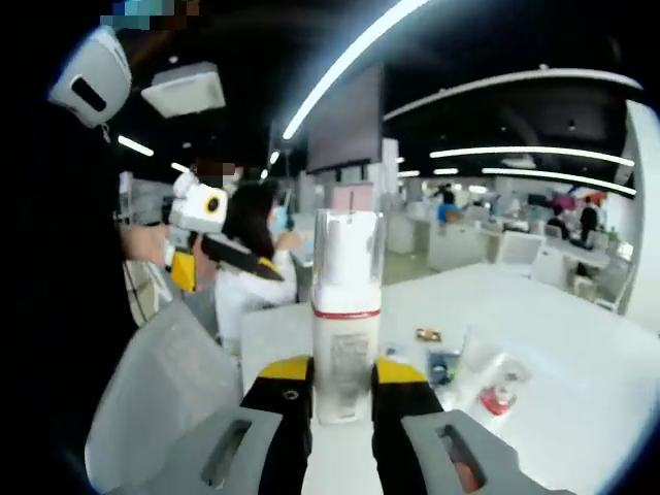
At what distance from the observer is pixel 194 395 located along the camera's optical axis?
0.829 ft

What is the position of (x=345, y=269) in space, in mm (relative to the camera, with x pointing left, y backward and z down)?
(-1, -83, 4)

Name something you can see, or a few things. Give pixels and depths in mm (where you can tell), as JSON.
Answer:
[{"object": "clear cap", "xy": [350, 250]}, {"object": "person", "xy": [252, 290], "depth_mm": 717}]

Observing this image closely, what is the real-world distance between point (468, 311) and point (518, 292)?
32.6 cm

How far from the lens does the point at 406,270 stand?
3.24 meters

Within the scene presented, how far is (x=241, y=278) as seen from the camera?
0.71 m

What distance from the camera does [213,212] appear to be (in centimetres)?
25.5

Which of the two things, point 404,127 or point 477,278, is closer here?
point 477,278

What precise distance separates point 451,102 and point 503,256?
275.3 centimetres

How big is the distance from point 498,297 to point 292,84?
335.4 cm

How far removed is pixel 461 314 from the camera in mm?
572

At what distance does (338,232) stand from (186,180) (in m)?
0.26

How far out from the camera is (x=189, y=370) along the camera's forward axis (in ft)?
0.86

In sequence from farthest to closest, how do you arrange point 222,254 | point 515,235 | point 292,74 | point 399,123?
point 399,123 → point 292,74 → point 515,235 → point 222,254

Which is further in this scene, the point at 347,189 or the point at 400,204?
the point at 400,204

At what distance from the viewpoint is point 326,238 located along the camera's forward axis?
8.3 centimetres

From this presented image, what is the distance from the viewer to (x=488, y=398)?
16.0 centimetres

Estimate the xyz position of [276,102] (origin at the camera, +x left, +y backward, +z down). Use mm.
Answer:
(1089, -2780, -2534)
